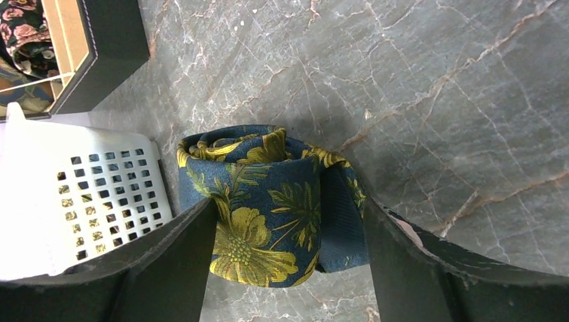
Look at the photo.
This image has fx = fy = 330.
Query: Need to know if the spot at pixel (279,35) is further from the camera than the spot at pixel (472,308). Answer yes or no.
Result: yes
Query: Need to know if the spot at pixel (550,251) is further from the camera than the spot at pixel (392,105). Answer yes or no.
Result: no
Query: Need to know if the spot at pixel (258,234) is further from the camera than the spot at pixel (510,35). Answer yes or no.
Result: yes
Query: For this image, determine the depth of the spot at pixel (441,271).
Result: about 0.07 metres
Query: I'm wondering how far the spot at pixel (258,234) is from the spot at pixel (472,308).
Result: about 0.09 metres
